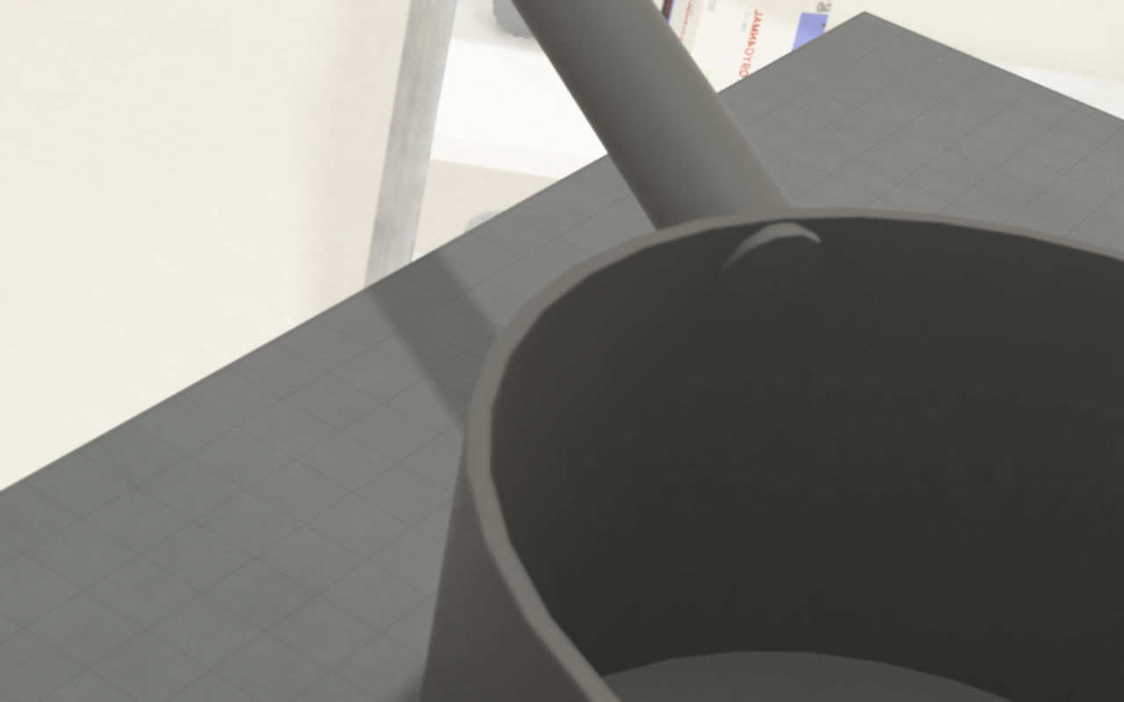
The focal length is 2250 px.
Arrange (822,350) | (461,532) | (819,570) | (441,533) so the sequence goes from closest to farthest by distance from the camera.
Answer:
1. (461,532)
2. (822,350)
3. (819,570)
4. (441,533)

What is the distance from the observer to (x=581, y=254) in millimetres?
534

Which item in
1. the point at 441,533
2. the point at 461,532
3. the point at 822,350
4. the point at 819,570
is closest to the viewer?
the point at 461,532

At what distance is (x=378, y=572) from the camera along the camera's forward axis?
41.9cm

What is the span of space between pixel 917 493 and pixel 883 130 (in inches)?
9.63

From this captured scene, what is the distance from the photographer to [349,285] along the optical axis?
2261mm

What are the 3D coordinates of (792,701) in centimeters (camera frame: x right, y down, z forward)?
(4.1, 6.3, 40.3)

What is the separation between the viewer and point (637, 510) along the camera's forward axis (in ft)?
1.246

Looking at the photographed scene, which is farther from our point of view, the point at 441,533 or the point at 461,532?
the point at 441,533

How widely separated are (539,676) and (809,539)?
0.480ft

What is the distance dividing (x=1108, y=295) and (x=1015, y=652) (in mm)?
74

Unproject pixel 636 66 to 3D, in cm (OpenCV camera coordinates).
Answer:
(1.3, -4.9, 38.6)

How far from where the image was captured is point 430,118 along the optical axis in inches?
56.77

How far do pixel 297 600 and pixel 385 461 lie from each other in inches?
1.94

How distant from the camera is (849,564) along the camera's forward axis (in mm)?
406

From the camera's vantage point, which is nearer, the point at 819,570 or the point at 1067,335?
the point at 1067,335

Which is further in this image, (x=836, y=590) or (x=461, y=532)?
(x=836, y=590)

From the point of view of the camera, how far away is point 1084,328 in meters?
0.379

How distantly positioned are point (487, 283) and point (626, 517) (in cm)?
14.6

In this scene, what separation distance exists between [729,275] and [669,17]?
1.236 metres

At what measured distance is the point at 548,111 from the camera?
151.5 cm

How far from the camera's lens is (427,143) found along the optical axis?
4.763 feet

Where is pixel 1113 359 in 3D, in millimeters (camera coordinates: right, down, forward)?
(93, 1, 379)
